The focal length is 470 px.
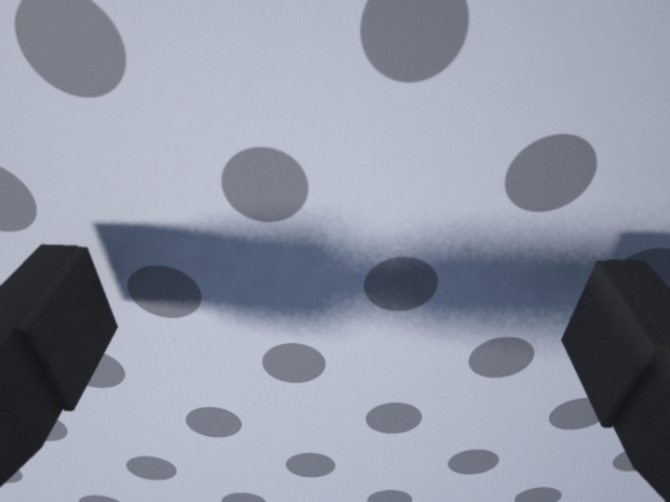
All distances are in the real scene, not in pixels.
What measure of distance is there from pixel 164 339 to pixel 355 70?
8.5 centimetres

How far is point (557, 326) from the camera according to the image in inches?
4.77

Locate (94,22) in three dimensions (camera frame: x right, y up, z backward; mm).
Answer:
(-39, 37, -76)

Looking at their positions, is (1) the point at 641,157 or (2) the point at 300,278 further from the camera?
(2) the point at 300,278

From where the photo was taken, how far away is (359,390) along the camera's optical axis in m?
0.139

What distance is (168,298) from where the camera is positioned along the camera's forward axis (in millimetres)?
115

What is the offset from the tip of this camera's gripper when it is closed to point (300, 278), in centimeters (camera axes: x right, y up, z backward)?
(-0.9, 0.3, -1.0)

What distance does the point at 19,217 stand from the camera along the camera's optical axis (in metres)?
0.101

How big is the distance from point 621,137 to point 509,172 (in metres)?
0.021

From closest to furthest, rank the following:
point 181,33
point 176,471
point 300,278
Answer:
1. point 181,33
2. point 300,278
3. point 176,471

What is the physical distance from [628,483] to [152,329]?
0.580 ft

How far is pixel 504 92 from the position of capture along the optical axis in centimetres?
8.3

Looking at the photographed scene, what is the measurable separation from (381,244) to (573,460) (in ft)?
0.392

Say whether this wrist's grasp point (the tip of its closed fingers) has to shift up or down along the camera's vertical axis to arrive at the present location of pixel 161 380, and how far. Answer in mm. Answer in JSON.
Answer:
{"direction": "down", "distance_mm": 28}

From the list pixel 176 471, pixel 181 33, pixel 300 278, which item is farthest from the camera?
pixel 176 471

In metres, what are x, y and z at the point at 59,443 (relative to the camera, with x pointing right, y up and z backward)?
(-0.093, -0.065, -0.158)

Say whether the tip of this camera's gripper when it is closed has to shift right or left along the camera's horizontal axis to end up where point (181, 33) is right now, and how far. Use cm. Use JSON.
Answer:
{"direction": "left", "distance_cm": 2.6}

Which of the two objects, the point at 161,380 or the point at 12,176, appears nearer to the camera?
the point at 12,176

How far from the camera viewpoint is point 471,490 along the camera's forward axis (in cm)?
17.8

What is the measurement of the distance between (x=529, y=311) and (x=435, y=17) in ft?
0.246

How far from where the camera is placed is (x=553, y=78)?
0.082 metres

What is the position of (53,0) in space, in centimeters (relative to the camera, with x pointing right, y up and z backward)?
(-4.4, 4.0, -7.4)

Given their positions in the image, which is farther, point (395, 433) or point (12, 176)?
point (395, 433)

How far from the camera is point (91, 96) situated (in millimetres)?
84

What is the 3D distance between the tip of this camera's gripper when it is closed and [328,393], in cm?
5.1

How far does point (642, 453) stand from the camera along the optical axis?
0.264ft

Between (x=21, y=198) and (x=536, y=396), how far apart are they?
0.467 ft
